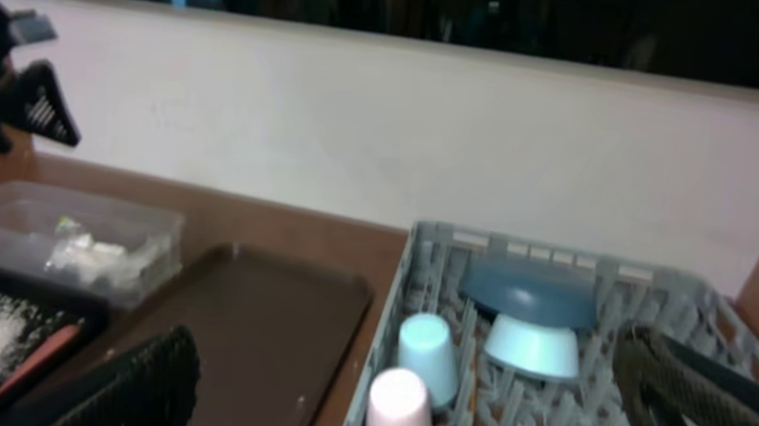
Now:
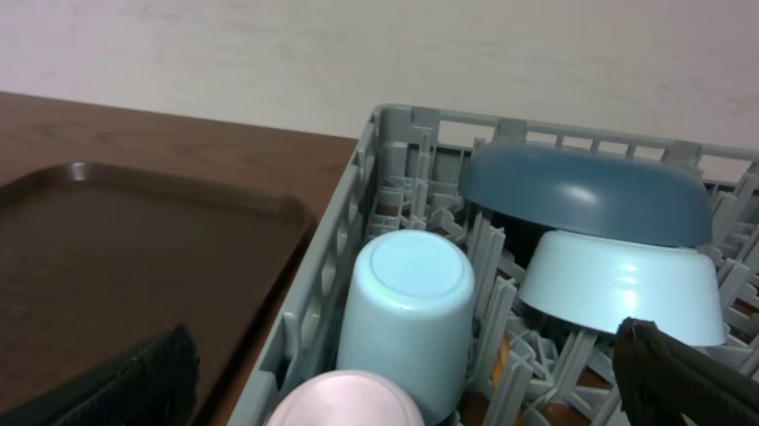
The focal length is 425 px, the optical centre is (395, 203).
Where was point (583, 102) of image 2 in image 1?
[554, 218]
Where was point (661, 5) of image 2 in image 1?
[603, 163]
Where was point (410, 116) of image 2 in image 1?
[435, 228]
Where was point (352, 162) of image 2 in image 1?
[400, 266]
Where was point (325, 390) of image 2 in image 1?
[394, 373]
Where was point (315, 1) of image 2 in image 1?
[379, 143]
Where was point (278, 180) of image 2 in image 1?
[350, 260]
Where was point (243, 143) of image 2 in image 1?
[324, 229]
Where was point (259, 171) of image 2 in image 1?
[337, 253]
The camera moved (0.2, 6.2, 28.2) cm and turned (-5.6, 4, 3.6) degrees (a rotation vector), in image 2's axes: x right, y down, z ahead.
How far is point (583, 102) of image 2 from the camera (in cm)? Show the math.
Same point in image 1: (554, 218)
Lens distortion: small
Corrected for the turn = (554, 218) rotated by (5.6, -4, -3.6) degrees = (521, 168)
Disparity in y = 168 - 102 = 66 px
Pixels from centre = 168 - 203 = -35 px
Depth = (focal length * move down - pixels from centre * move ahead) / disparity = (425 * 6.2 - (-35) * 28.2) / 66 = (2635 - (-987)) / 66 = 3622 / 66 = 54.9 cm
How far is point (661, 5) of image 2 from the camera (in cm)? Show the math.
Same point in image 1: (603, 163)
Lens distortion: small
Corrected for the turn = (603, 163) rotated by (5.6, -4, -3.6) degrees = (566, 111)
Disparity in y = 111 - 5 = 106 px
Pixels from centre = 111 - 203 = -92 px
Depth = (focal length * move down - pixels from centre * move ahead) / disparity = (425 * 6.2 - (-92) * 28.2) / 106 = (2635 - (-2594.4)) / 106 = 5229.4 / 106 = 49.3 cm
